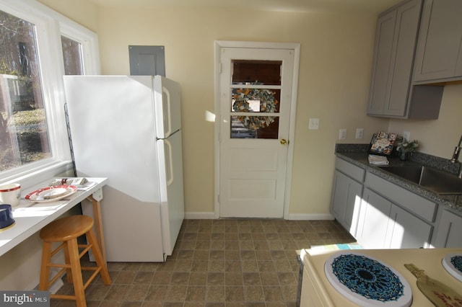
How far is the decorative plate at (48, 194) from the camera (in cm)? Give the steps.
Edge pixels: (24, 197), (77, 190)
True span: about 34.8 cm
Span in the image = sqrt((77 - 24)^2 + (197 - 190)^2) = 53 px
Focal length: about 230 px
Depth = focal length * true span / span in the image = 230 * 34.8 / 53 = 151.0 cm
